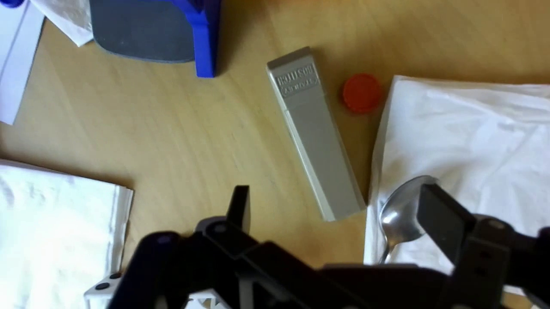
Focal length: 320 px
How far is the surface at [34, 201] from me, looking through this camera? Roughly is fine. Say it as you would aloud. eleven inches
How far is the stapler near [316, 137] from me, looking through this camera? Roughly is fine. Say it as you would aloud. nine inches
How far is the surface at [336, 12] from me, looking through this camera? Roughly is fine. Say it as you would aloud. ten inches
How far is the surface at [386, 212] from me, looking through this camera? Roughly is fine. Say it as you would aloud. ten inches
How far is the surface at [21, 296] from me, looking through this camera? Roughly is fine. Say it as you would aloud. twelve inches
How far is the surface at [37, 295] from me, looking through this camera? Roughly is fine. Say it as you would aloud. twelve inches
What distance separates the surface at [383, 142] from the camera? Roughly is fine. Say it as you would aloud. ten inches
